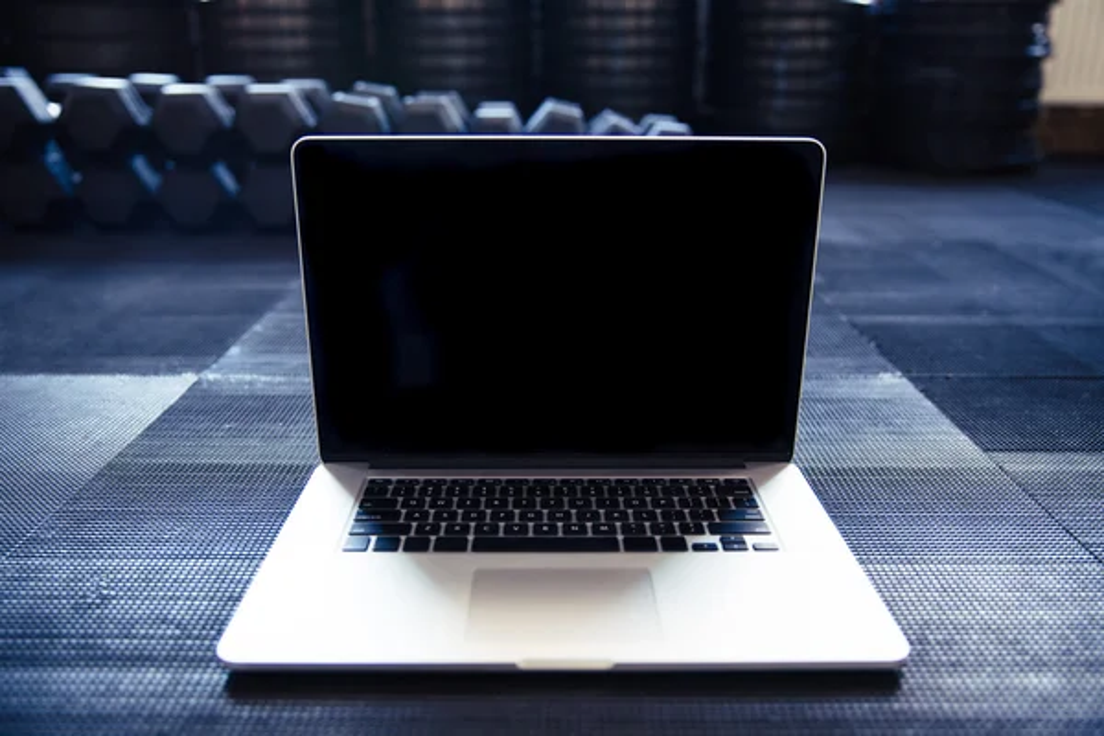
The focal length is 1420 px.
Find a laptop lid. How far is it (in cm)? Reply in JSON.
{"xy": [558, 299], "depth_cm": 96.2}
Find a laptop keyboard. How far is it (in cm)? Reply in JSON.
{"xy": [558, 516], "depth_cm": 93.2}
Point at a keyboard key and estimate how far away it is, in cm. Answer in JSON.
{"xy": [545, 545], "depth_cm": 90.5}
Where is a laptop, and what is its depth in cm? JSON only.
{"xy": [560, 413], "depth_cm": 98.1}
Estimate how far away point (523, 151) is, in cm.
92.5
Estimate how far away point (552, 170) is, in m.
0.931
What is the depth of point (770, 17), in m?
3.155
